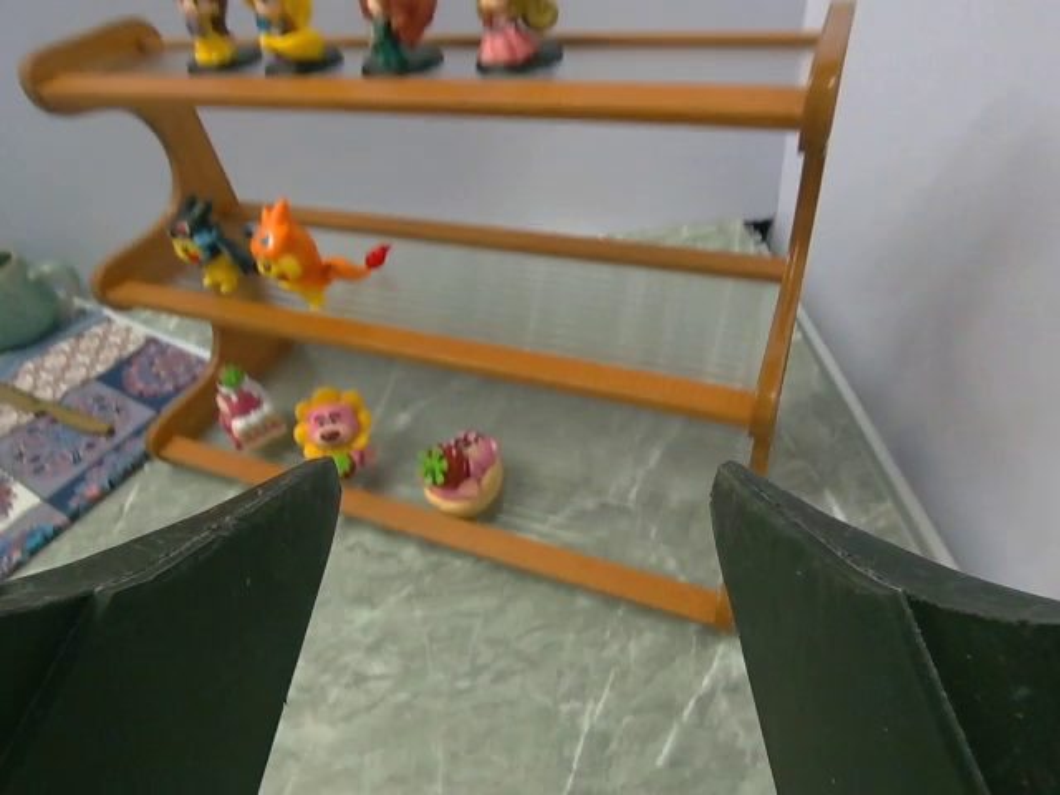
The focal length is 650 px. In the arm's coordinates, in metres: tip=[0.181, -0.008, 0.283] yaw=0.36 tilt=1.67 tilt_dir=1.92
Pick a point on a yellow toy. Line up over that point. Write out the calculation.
Yellow toy: at (333, 426)
Spot straight below the gripper: below the picture
Gap right in the picture ≈ -0.183 m
Gap up in the picture ≈ 0.233 m
Picture right, in the arm's axes = (cos(yaw), sin(yaw)) = (cos(0.36), sin(0.36)) = (0.936, 0.352)
Picture up, in the arm's axes = (-sin(yaw), cos(yaw)) = (-0.352, 0.936)
Move = gap right × picture right + gap up × picture up = -0.183 × (0.936, 0.352) + 0.233 × (-0.352, 0.936) = (-0.253, 0.154) m
New position = tip + move = (0.181, -0.008) + (-0.253, 0.154) = (-0.072, 0.146) m
Length of the move = √((-0.253)² + 0.154²) = 0.296 m
Lined up before moving (within 0.02 m)? 0.296 ≥ 0.02, so no
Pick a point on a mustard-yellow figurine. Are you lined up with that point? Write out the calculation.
Mustard-yellow figurine: at (295, 45)
Spot straight below the gripper: below the picture
Gap right in the picture ≈ -0.131 m
Gap up in the picture ≈ 0.292 m
Picture right, in the arm's axes = (cos(yaw), sin(yaw)) = (cos(0.36), sin(0.36)) = (0.936, 0.352)
Picture up, in the arm's axes = (-sin(yaw), cos(yaw)) = (-0.352, 0.936)
Move = gap right × picture right + gap up × picture up = -0.131 × (0.936, 0.352) + 0.292 × (-0.352, 0.936) = (-0.225, 0.227) m
New position = tip + move = (0.181, -0.008) + (-0.225, 0.227) = (-0.044, 0.219) m
Length of the move = √((-0.225)² + 0.227²) = 0.320 m
Lined up (within 0.02 m)? 0.320 ≥ 0.02, so no
